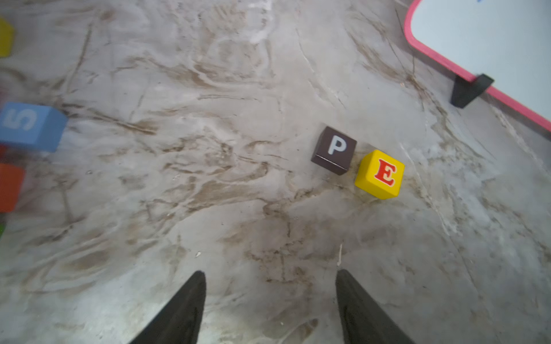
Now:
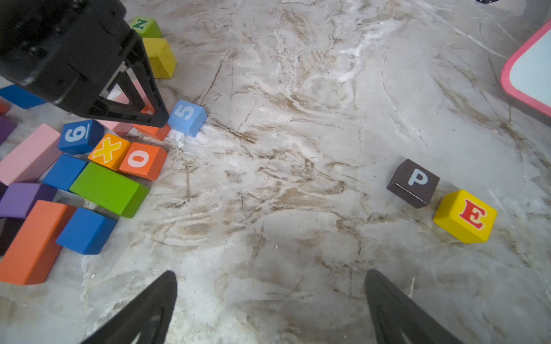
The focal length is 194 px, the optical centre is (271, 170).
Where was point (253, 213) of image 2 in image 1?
[165, 221]
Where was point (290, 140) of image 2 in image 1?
[200, 123]
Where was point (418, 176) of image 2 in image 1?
[337, 143]
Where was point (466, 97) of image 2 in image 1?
[378, 51]
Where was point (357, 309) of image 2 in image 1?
[291, 292]
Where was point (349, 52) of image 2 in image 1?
[259, 6]
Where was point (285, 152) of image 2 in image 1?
[197, 139]
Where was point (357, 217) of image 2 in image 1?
[284, 198]
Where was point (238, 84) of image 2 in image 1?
[121, 57]
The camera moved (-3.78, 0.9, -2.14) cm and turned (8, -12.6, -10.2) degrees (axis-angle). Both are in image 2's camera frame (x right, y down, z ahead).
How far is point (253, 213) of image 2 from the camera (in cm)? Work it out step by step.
Same point in image 1: (165, 221)
Lens distortion: small
With the camera's turn undone = (165, 221) rotated by (-8, 12.6, 10.2) degrees = (203, 230)
Disparity in x = 203 - 253 = -50 px
Pixels from centre = 203 - 271 = -68 px
Depth = (focal length * move right - pixels from centre * move ahead) / disparity = (194 * (-3.78) - (-68) * (-2.14)) / (-50) = (-733.32 - 145.52) / (-50) = -878.84 / (-50) = 17.6 cm
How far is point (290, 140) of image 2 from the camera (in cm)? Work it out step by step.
Same point in image 1: (200, 123)
Lens distortion: small
With the camera's turn undone = (200, 123) rotated by (-8, 12.6, 10.2) degrees = (253, 145)
Disparity in x = 253 - 290 = -37 px
Pixels from centre = 253 - 271 = -18 px
Depth = (focal length * move right - pixels from centre * move ahead) / disparity = (194 * (-3.78) - (-18) * (-2.14)) / (-37) = (-733.32 - 38.52) / (-37) = -771.84 / (-37) = 20.9 cm
